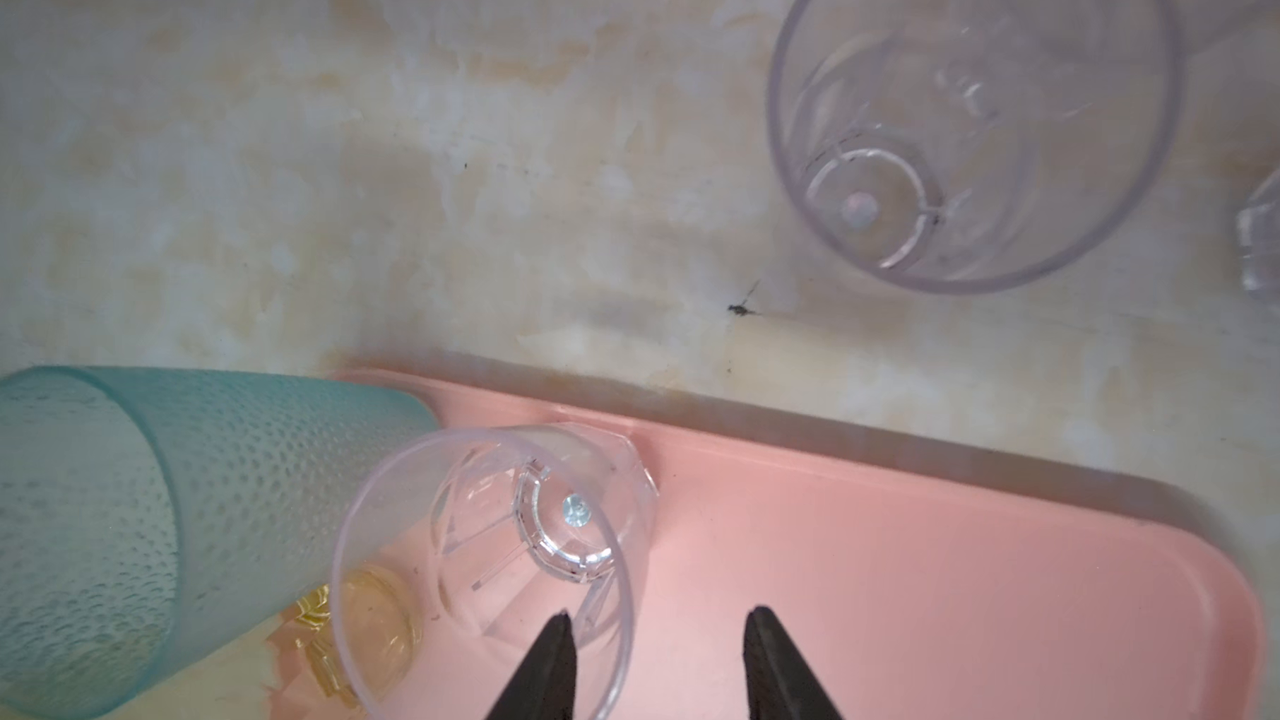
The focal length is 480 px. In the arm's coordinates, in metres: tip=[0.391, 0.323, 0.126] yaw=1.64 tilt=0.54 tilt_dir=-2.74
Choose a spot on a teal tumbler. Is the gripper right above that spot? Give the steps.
Teal tumbler: at (181, 484)
Spot straight below the gripper: (705, 505)
Error right in the picture ≈ -0.108 m
Error up in the picture ≈ 0.026 m
Picture right, in the arm's axes = (cos(yaw), sin(yaw)) = (cos(1.64), sin(1.64)) = (-0.069, 0.998)
Picture up, in the arm's axes = (-sin(yaw), cos(yaw)) = (-0.998, -0.069)
Move = error right · picture right + error up · picture up = -0.108 · (-0.069, 0.998) + 0.026 · (-0.998, -0.069) = (-0.018, -0.110) m
New position = tip + move = (0.391, 0.323) + (-0.018, -0.110) = (0.373, 0.213) m
Distance to move = √((-0.018)² + (-0.110)²) = 0.111 m
Lined up (within 0.02 m)? 0.111 ≥ 0.02, so no
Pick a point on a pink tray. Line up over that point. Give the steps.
Pink tray: at (1028, 643)
Spot straight below the gripper: (705, 505)
Error right in the picture ≈ 0.121 m
Error up in the picture ≈ -0.044 m
Picture right, in the arm's axes = (cos(yaw), sin(yaw)) = (cos(1.64), sin(1.64)) = (-0.069, 0.998)
Picture up, in the arm's axes = (-sin(yaw), cos(yaw)) = (-0.998, -0.069)
Move = error right · picture right + error up · picture up = 0.121 · (-0.069, 0.998) + (-0.044) · (-0.998, -0.069) = (0.036, 0.124) m
New position = tip + move = (0.391, 0.323) + (0.036, 0.124) = (0.427, 0.447) m
Distance to move = √(0.036² + 0.124²) = 0.129 m
Lined up already (within 0.02 m)? 0.129 ≥ 0.02, so no
